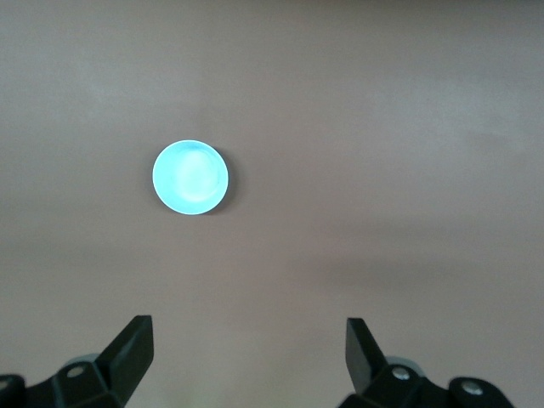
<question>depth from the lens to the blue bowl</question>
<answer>564 millimeters</answer>
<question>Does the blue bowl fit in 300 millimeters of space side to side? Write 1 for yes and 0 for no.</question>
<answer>1</answer>
